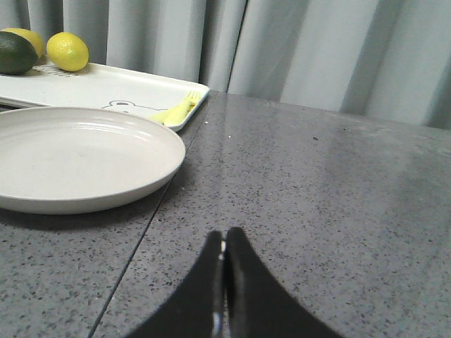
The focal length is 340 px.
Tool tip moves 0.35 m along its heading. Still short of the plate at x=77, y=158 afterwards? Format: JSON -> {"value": false}
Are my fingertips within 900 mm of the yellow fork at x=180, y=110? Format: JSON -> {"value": true}
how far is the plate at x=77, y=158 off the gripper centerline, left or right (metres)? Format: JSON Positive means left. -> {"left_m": 0.141}
